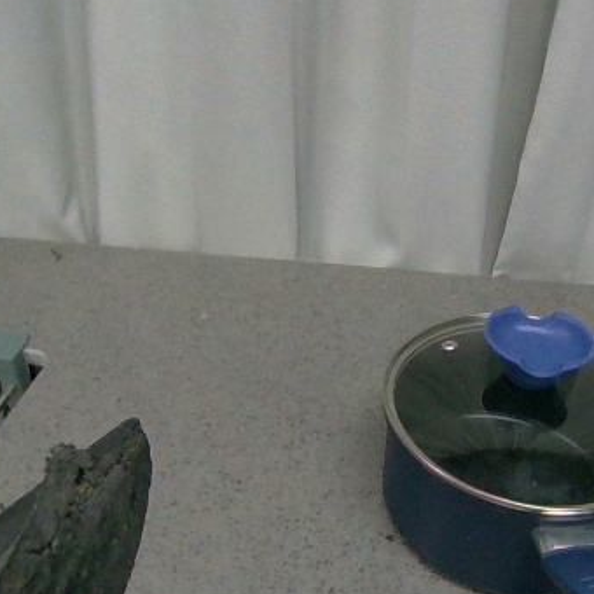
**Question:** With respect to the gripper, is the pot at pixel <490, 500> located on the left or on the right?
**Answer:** Right

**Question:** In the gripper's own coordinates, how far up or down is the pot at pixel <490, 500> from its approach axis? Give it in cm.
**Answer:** Down 19 cm

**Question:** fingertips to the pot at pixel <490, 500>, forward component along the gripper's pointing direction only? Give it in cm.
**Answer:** 18 cm

